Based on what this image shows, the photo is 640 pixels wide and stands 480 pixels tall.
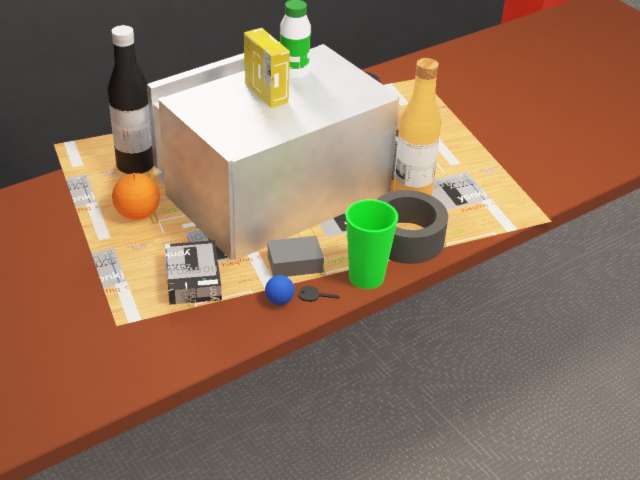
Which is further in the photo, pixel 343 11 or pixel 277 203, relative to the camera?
pixel 343 11

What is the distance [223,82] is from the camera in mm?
1451

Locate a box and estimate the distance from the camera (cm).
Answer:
[193,272], 134.4 cm

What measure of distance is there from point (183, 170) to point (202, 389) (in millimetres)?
342

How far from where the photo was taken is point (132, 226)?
1.46 meters

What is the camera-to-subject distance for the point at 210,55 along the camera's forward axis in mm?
1962

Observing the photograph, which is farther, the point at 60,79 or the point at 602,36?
the point at 602,36

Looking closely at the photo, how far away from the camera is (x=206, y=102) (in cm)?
140.8

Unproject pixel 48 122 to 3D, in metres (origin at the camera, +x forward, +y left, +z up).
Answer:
(1.830, 0.495, 0.214)

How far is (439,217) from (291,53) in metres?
0.32

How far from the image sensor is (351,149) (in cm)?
143.1

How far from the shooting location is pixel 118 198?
1433mm

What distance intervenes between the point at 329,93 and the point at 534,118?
454 mm

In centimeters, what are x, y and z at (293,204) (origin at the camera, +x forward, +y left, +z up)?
(141.8, 3.7, 5.0)

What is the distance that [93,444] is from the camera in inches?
46.52

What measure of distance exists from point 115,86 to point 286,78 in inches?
10.41

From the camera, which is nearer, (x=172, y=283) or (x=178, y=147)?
(x=172, y=283)

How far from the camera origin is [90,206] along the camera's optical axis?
1.49m
